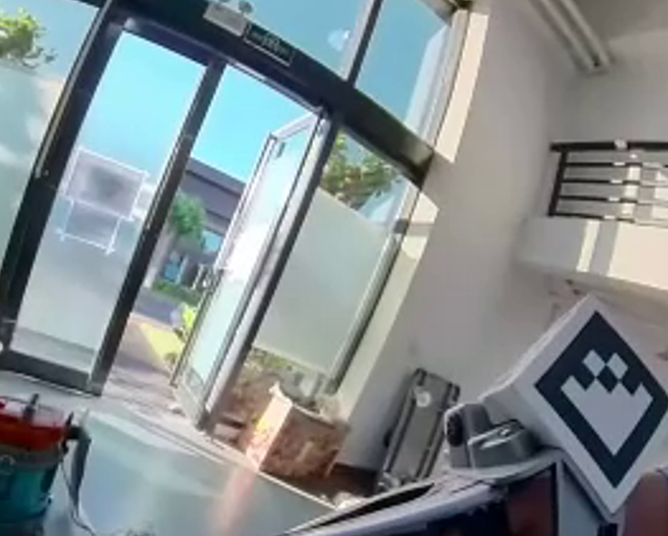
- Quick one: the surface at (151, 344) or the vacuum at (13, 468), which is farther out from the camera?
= surface at (151, 344)
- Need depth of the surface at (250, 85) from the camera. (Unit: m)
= 2.748
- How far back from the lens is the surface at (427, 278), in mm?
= 3210
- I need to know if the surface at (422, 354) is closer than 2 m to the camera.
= No
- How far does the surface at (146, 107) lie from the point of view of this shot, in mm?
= 2228
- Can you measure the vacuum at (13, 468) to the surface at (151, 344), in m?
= 2.194
